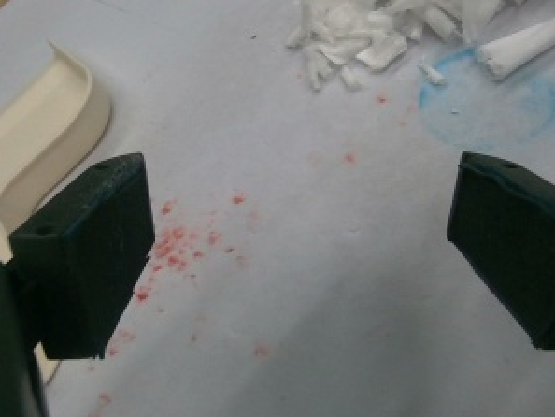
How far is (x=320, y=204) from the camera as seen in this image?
5.76 inches

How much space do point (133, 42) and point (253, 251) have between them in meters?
0.171

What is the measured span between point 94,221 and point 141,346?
8.0cm

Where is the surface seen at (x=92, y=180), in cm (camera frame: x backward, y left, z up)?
(-9.1, 4.2, 0.6)

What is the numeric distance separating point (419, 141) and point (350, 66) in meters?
0.050

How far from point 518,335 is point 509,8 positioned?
0.420 ft

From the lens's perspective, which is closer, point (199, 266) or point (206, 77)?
point (199, 266)

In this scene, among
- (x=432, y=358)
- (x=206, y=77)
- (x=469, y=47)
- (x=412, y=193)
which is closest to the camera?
(x=432, y=358)

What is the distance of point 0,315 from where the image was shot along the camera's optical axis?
6.1 centimetres

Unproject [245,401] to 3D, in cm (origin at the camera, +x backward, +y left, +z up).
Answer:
(-12.2, 1.0, -5.8)

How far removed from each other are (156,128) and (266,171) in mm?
69

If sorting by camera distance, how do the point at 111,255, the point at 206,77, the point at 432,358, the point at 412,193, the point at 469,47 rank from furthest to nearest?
the point at 206,77 → the point at 469,47 → the point at 412,193 → the point at 432,358 → the point at 111,255

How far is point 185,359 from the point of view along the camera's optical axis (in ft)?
0.443

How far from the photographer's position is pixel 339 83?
0.171m

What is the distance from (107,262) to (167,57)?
17.1 cm

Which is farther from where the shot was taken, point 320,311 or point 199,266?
point 199,266

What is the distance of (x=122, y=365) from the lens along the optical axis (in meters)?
0.141

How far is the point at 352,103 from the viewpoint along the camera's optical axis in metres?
0.164

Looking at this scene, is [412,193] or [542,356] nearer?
[542,356]

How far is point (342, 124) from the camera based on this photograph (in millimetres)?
161

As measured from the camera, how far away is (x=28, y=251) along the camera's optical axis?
7.0 centimetres

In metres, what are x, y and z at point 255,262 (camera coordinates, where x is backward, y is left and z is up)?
(-0.144, 0.008, -0.019)

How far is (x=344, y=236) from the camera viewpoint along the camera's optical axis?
0.137 m
